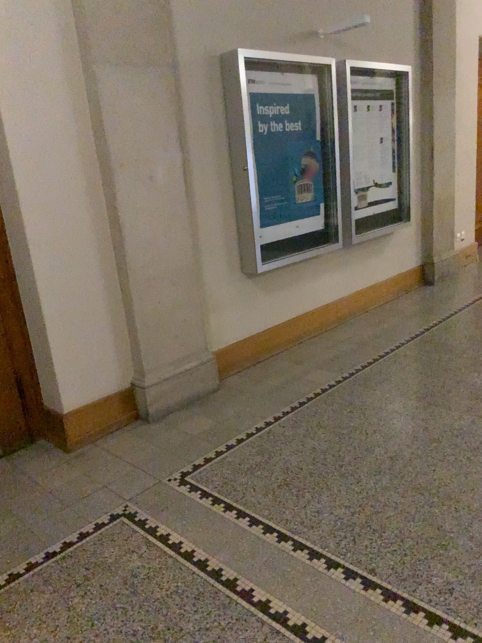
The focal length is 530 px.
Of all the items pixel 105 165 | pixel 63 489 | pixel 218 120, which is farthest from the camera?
pixel 218 120

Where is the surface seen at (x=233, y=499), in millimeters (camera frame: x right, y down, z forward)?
(-30, 858, 2461)

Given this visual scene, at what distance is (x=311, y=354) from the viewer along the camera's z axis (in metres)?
4.18

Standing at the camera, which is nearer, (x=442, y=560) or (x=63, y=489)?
(x=442, y=560)

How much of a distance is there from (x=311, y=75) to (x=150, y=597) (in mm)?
3714

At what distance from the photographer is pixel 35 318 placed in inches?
118

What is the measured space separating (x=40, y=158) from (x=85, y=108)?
40 centimetres

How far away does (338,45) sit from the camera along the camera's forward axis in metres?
4.45

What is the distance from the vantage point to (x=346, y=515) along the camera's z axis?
2.27 metres

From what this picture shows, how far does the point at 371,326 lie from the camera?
4.70m

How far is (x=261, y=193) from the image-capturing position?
393cm

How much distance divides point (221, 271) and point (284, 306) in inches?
30.7

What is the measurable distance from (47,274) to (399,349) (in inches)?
103

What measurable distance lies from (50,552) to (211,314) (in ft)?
6.50

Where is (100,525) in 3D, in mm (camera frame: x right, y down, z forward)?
(-620, 935, 2363)

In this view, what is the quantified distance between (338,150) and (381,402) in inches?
87.4

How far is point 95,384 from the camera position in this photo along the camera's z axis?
3.17m

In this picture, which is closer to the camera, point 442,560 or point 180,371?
point 442,560

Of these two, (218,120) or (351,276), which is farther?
(351,276)

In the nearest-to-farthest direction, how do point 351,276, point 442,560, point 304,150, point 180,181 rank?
1. point 442,560
2. point 180,181
3. point 304,150
4. point 351,276

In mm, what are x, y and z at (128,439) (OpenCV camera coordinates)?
(-659, 736, 3131)

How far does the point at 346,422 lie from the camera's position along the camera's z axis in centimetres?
307

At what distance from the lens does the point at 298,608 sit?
1832 millimetres
